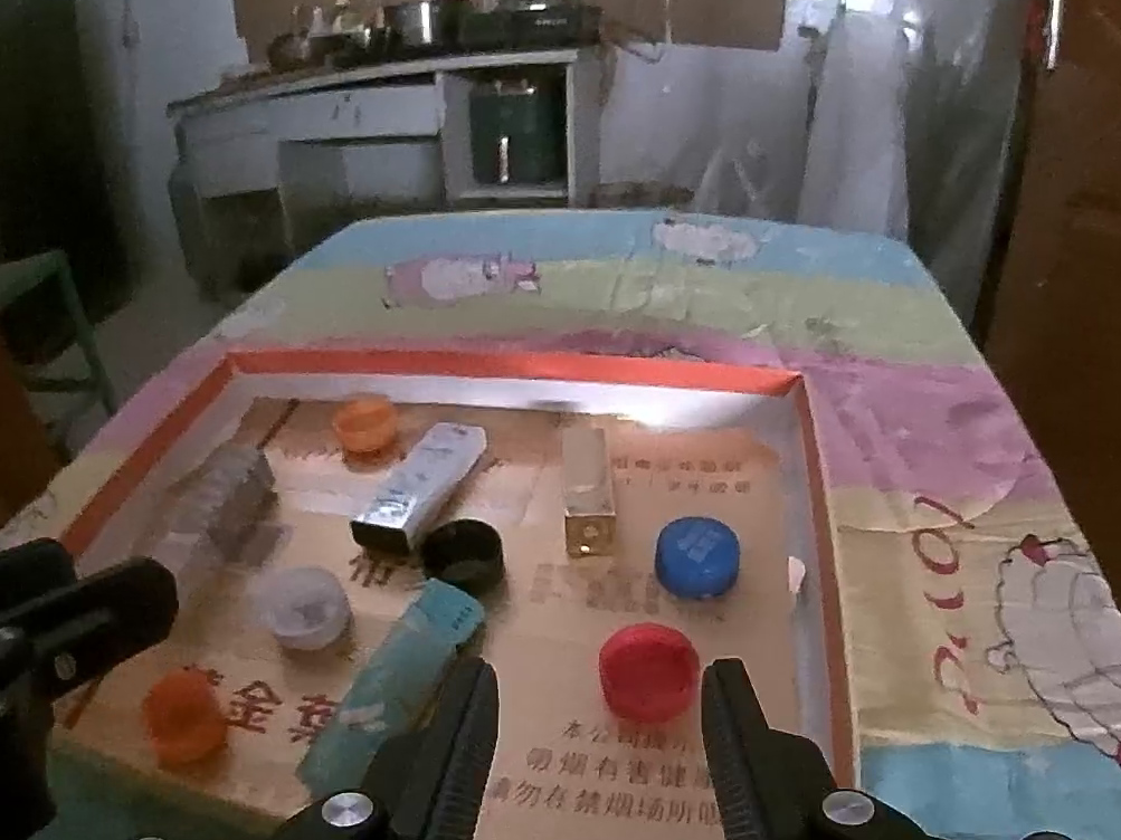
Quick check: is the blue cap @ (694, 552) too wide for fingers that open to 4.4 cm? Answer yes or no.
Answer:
No
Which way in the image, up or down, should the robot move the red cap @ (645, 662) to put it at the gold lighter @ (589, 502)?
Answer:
up
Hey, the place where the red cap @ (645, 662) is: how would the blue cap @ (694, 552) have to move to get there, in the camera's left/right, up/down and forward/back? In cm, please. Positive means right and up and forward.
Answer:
[-1.8, -3.2, -2.7]
